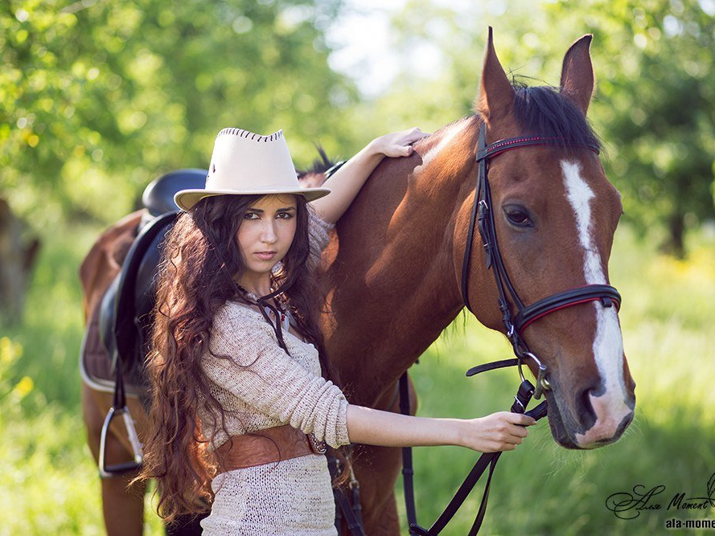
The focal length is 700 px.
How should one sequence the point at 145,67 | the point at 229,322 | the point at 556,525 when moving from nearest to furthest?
the point at 229,322 → the point at 556,525 → the point at 145,67

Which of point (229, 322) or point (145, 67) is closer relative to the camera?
point (229, 322)

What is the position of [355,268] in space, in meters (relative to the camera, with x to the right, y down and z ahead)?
(-0.01, 0.00, 2.28)

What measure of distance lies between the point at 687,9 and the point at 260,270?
3888mm

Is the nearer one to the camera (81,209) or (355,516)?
(355,516)

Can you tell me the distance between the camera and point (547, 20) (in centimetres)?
523

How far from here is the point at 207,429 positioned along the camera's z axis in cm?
195

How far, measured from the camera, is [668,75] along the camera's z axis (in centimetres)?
1440

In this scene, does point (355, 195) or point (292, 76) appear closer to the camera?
point (355, 195)

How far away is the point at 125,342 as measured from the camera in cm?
290

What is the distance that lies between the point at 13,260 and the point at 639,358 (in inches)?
274

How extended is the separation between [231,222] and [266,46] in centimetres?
902

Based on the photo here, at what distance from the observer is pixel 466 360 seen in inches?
297

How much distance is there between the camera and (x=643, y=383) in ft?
20.2

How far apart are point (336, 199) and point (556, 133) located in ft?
2.66

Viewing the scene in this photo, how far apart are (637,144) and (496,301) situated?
14529mm

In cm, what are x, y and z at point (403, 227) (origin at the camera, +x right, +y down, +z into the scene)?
(14, -12, 214)

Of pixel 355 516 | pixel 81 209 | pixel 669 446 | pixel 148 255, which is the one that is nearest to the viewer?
pixel 355 516

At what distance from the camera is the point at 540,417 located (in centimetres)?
174

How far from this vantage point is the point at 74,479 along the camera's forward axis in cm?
448

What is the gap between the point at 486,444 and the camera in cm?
167

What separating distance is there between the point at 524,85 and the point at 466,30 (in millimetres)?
14360

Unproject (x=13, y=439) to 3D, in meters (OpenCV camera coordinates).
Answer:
(-2.36, 1.18, 4.79)
